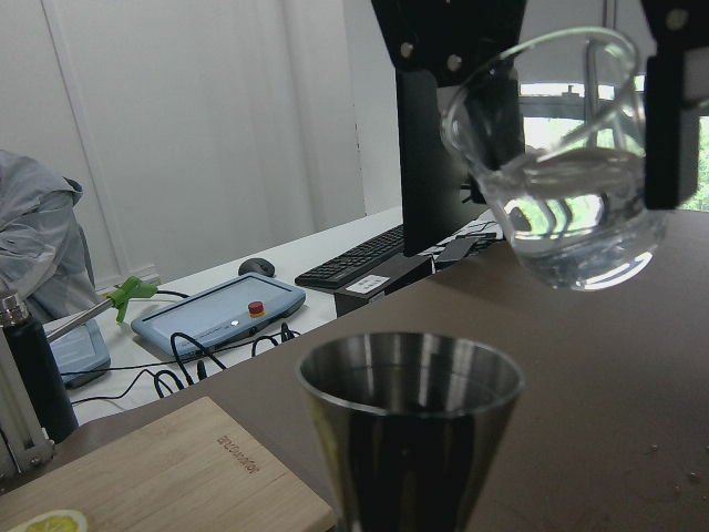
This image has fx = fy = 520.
<question>distance the surface at [257, 378] and the surface at [361, 130]
Report lengths in cm. Tell me briefly.</question>
<answer>Estimated: 186.5 cm.</answer>
<question>Compute the depth of the surface at [93, 36] in camera coordinates. Report lengths in cm. Tell me briefly.</question>
<answer>Estimated at 218.2 cm.</answer>
<question>How much distance separates the camera from the surface at [658, 447]? Report lengths in cm. Tell me briefly.</question>
<answer>Roughly 46.1 cm from the viewpoint.</answer>
<question>Estimate how far the surface at [658, 447] lies from the surface at [546, 112] in the physical scene. Report lengths in cm. Tell me briefly.</question>
<answer>Approximately 43.4 cm.</answer>
